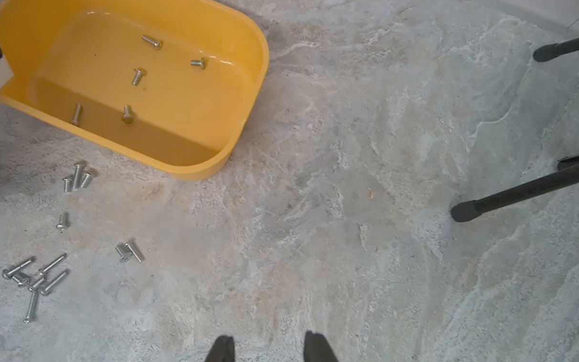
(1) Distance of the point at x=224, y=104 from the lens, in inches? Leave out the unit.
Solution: 13.8
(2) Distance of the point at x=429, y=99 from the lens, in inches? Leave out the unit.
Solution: 15.4
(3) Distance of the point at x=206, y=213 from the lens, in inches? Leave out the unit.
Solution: 12.6
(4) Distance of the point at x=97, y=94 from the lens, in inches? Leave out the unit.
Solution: 13.0
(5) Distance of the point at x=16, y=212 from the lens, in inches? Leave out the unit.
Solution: 11.5
